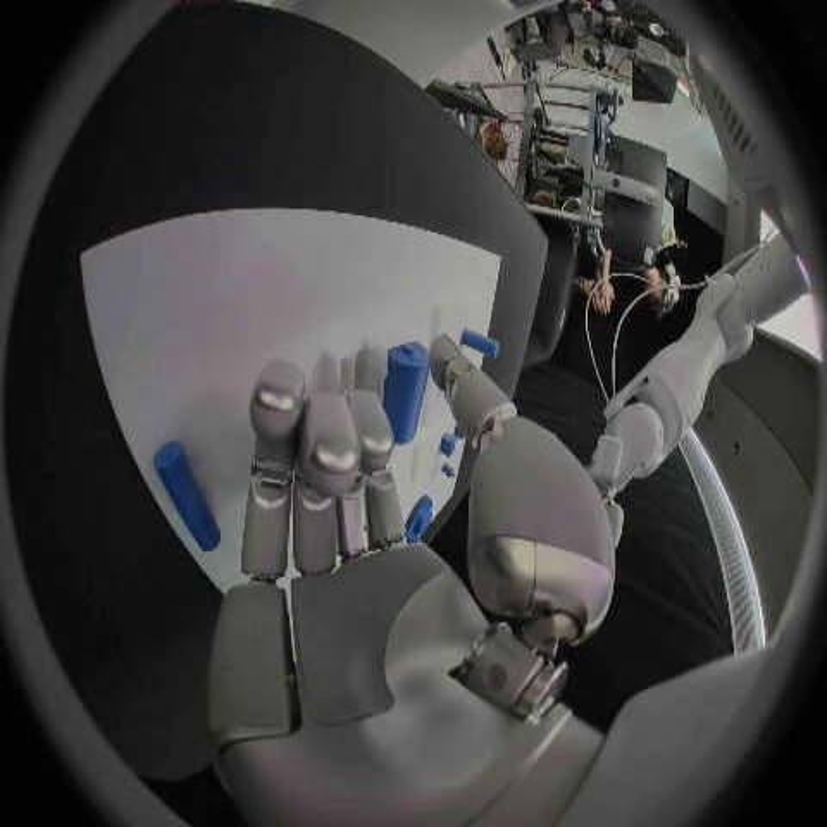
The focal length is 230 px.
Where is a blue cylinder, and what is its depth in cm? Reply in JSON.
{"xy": [405, 379], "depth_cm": 15.1}
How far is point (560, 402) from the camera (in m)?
1.906
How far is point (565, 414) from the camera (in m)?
1.787
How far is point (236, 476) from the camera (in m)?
0.109
